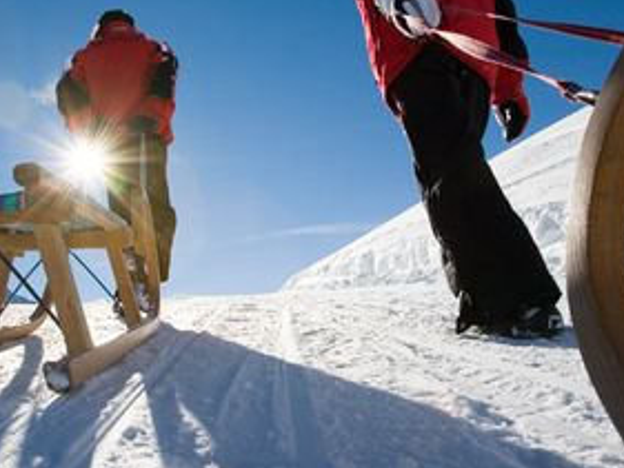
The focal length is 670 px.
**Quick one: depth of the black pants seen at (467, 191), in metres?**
~2.230 metres

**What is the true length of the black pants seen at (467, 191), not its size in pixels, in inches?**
~36.9 inches

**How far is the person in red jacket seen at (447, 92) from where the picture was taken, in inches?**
~90.0 inches

